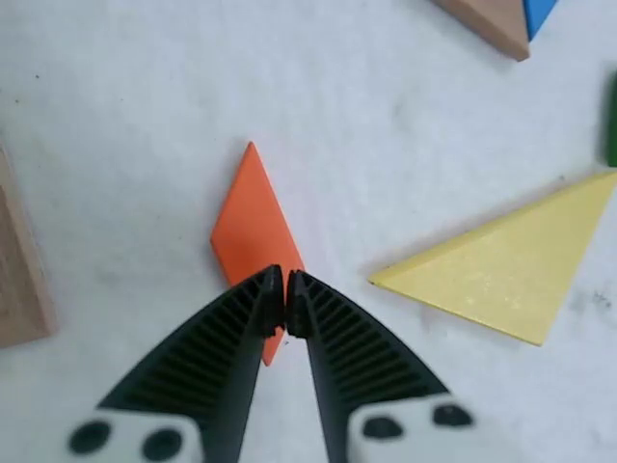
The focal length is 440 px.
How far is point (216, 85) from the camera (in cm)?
15.1
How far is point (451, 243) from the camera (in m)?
0.160
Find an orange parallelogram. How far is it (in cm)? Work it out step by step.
Pixel: (252, 218)
Edges: (210, 238), (281, 209)
Size in the image = √((281 - 210)² + (238 - 209)²) = 77 px
Physical size ≈ 2.6 cm
Depth = focal length · physical size / size in the image = 440 · 2.6 / 77 = 14.9 cm
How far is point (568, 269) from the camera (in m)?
0.163
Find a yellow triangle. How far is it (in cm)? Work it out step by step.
Pixel: (511, 270)
Edges: (490, 220), (544, 341)
Size in the image = √((544 - 490)² + (341 - 220)²) = 133 px
Physical size ≈ 5.0 cm
Depth = focal length · physical size / size in the image = 440 · 5.0 / 133 = 16.5 cm
